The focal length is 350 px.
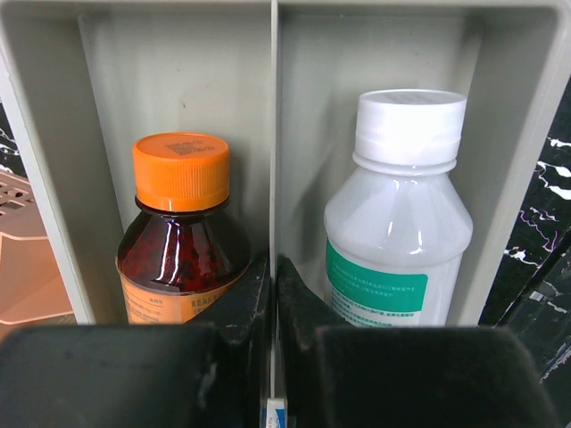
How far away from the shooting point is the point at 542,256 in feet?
1.018

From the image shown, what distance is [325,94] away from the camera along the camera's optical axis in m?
0.119

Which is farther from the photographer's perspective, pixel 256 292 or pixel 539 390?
pixel 256 292

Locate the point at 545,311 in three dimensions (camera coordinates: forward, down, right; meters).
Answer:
(0.332, 0.092, 0.256)

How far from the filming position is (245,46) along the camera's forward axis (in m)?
0.109

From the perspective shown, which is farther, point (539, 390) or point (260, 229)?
point (260, 229)

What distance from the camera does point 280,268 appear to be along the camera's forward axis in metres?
0.123

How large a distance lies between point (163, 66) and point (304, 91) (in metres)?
0.047

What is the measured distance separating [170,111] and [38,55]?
0.039 meters

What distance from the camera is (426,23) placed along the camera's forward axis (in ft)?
0.366

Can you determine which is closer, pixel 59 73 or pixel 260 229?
pixel 59 73

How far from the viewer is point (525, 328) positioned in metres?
0.340

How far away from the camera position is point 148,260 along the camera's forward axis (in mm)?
102

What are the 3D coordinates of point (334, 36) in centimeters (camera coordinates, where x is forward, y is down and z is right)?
(11.2, -5.8, 1.8)

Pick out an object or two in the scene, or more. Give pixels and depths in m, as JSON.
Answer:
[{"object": "grey tray", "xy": [178, 71], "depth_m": 0.113}]

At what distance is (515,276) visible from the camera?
12.56 inches

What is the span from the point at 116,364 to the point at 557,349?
0.443 metres

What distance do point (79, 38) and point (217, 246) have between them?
0.078 m
